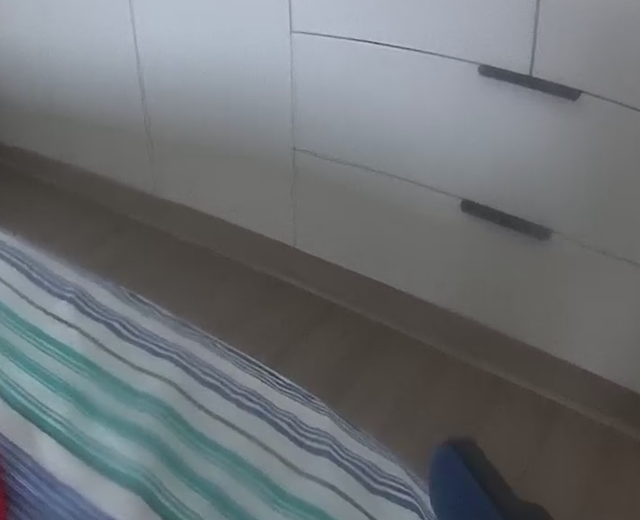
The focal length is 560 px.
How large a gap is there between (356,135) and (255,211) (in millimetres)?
303

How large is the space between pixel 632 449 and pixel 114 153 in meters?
1.265

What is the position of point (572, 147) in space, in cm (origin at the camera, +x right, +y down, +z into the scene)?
(36.1, -15.6, 72.3)

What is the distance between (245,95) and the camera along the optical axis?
3.192 feet

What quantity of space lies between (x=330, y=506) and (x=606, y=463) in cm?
79.3

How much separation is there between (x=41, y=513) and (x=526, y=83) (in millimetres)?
737

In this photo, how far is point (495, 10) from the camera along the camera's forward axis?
2.237ft

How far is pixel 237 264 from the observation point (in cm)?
119.7

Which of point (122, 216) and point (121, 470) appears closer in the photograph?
point (121, 470)

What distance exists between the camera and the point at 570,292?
830mm

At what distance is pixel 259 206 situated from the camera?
43.26 inches

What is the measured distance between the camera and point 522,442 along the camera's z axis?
2.809 feet

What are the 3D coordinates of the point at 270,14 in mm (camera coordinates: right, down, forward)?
(-67, -403, 855)

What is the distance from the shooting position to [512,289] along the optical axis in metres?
0.891

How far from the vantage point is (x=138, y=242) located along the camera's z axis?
1.247 meters

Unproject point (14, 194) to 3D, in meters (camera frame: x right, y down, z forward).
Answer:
(-0.868, -0.199, 1.426)

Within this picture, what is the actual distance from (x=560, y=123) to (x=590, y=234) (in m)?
0.170

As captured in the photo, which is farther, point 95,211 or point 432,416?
point 95,211

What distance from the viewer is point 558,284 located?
0.836m

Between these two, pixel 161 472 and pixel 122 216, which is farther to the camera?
pixel 122 216

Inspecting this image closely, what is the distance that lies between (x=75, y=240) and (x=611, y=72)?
1.169 meters

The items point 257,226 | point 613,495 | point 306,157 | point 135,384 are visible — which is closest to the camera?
point 135,384

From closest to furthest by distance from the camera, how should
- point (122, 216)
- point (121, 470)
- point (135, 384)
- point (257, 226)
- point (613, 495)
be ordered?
point (121, 470) → point (135, 384) → point (613, 495) → point (257, 226) → point (122, 216)
